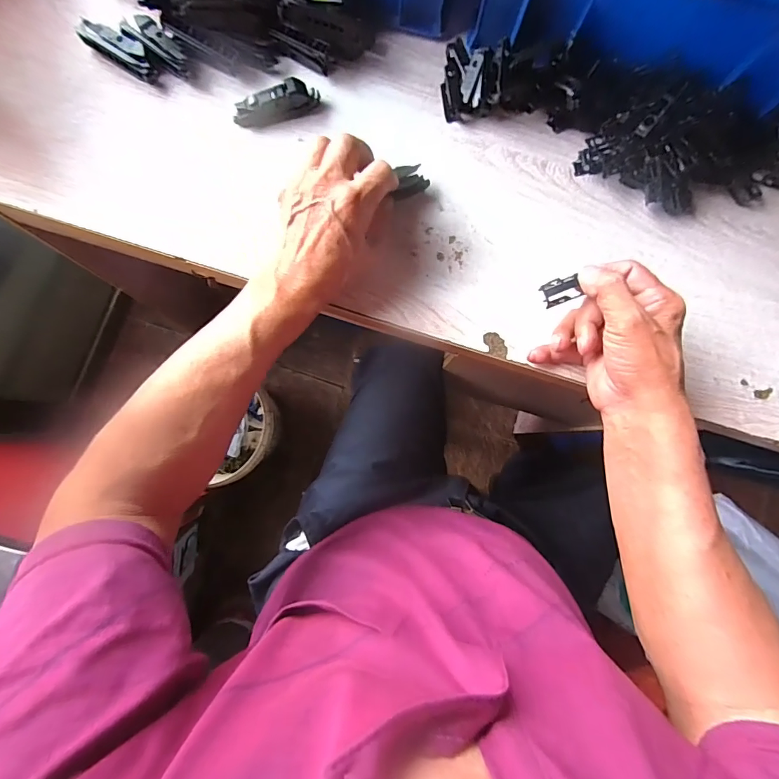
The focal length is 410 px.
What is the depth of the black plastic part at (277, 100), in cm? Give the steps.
Edges: (236, 124), (314, 88)
Physical size ≈ 7.8 cm
Apparent size = sqrt((314 - 236)^2 + (124 - 88)^2) = 86 px
Distance from the camera = focal length * physical size / apparent size = 410 * 7.8 / 86 = 37.2 cm
